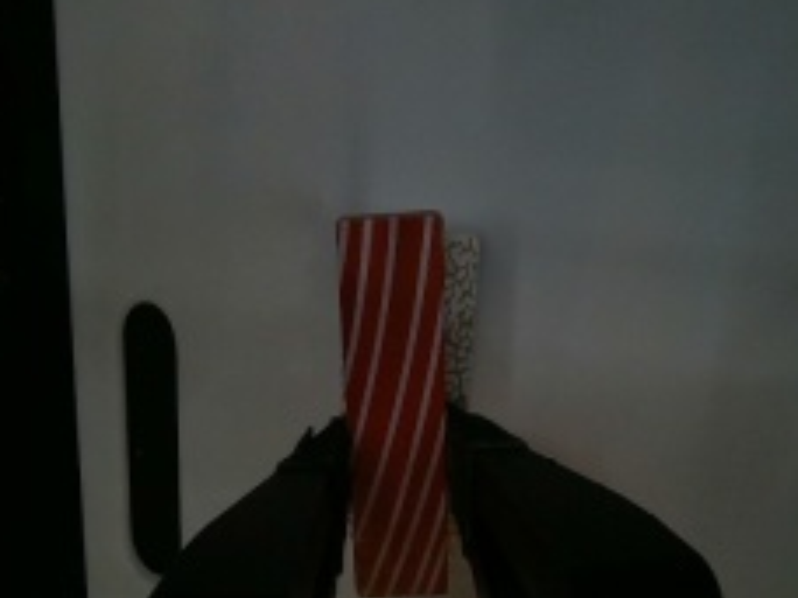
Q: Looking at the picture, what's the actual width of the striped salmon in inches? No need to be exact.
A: ~1 inch
